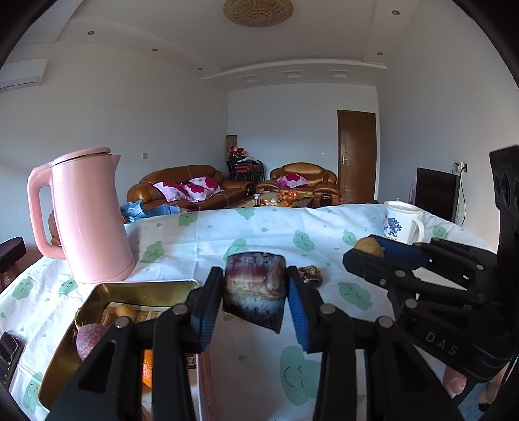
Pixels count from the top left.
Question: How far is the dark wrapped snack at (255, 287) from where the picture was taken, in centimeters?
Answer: 9.6 centimeters

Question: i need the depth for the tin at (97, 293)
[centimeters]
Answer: 18.6 centimeters

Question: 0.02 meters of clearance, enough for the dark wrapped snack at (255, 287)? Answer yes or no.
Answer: no

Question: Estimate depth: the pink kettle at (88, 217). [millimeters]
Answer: 226 millimeters

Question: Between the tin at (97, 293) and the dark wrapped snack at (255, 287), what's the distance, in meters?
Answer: 0.231 meters

